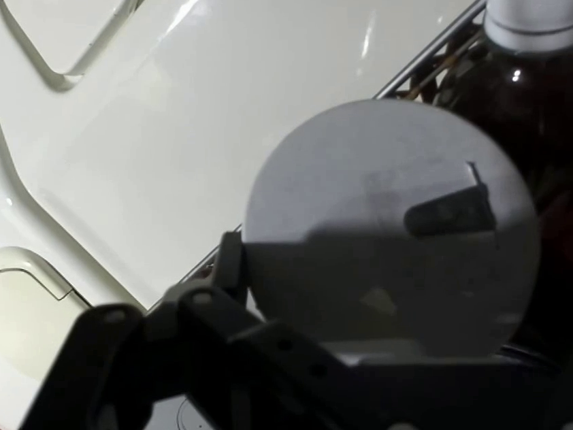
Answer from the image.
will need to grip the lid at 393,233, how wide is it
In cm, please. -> 8.2
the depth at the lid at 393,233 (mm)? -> 141
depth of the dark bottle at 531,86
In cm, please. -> 15.5
